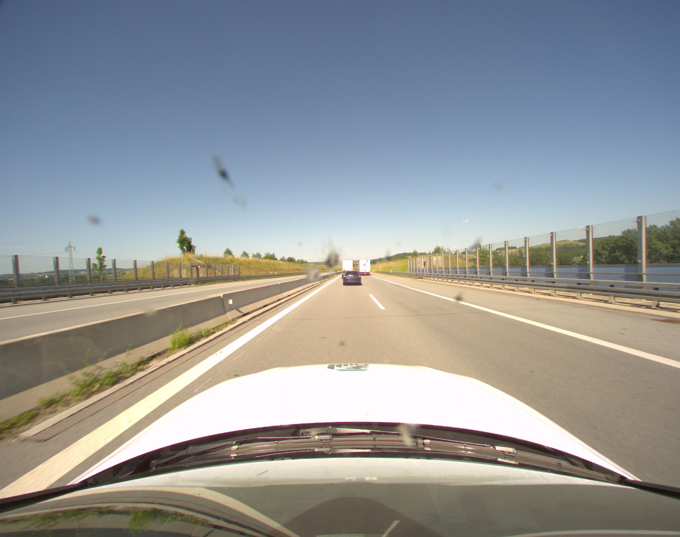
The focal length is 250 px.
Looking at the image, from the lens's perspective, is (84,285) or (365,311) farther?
(84,285)

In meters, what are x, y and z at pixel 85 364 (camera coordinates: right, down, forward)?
(-3.45, 1.28, 3.39)

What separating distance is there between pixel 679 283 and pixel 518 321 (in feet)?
17.0

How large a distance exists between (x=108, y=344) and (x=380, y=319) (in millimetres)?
6110

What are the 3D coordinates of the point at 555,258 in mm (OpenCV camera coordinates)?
(11095, -446, 13393)

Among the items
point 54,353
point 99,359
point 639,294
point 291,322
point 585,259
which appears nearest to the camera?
point 54,353

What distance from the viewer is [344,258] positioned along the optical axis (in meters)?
61.3

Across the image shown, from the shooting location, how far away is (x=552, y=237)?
13.5 meters

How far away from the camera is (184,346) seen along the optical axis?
4959 millimetres

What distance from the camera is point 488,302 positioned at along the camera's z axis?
1097 cm

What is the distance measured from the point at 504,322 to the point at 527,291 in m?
8.75

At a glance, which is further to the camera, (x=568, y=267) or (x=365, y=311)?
(x=568, y=267)

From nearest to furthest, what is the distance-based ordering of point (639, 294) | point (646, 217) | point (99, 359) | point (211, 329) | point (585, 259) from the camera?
point (99, 359) → point (211, 329) → point (639, 294) → point (646, 217) → point (585, 259)

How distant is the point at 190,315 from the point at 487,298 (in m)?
12.4

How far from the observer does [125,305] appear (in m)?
13.3

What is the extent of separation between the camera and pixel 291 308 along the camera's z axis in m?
10.1

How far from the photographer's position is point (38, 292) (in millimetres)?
14367

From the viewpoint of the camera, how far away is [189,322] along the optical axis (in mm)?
5641

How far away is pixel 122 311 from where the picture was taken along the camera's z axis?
11.2m

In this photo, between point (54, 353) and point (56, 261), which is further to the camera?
point (56, 261)

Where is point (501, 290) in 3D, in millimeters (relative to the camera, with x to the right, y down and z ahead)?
(9435, 1401, 15315)

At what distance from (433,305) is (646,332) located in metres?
5.65

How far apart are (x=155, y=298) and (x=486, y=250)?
3815 cm
